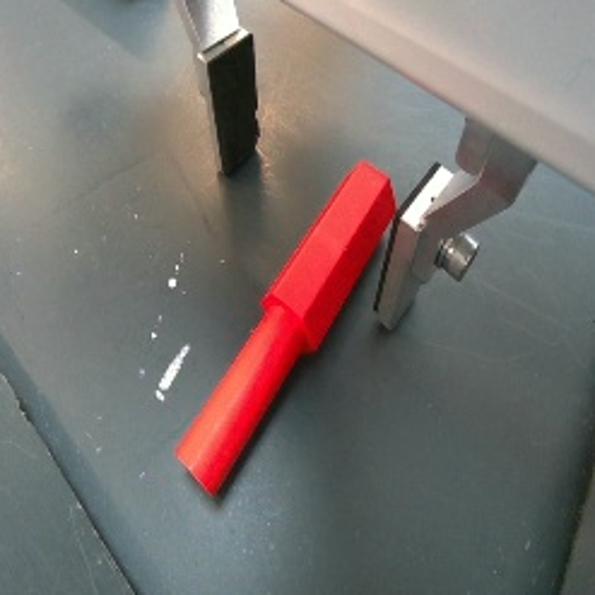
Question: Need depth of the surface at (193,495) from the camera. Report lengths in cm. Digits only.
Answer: 11.3

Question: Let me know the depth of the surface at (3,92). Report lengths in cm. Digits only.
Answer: 19.1

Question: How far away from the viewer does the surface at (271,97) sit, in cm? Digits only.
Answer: 18.7

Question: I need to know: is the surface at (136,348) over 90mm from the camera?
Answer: Yes

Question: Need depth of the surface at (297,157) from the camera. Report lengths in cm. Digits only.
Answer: 17.0

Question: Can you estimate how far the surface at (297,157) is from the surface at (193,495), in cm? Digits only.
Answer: 11.3

